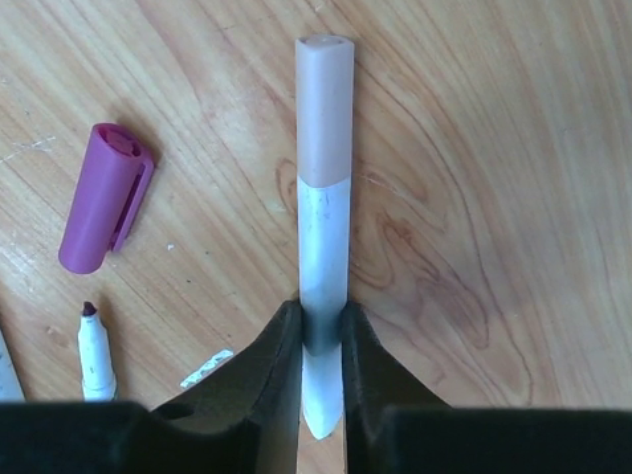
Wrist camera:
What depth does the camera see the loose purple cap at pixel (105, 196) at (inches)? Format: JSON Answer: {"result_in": 4.9}
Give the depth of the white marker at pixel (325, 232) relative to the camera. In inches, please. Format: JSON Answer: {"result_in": 4.9}
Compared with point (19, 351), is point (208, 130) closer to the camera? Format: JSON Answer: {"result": true}
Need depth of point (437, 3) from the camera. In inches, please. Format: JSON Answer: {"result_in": 4.1}
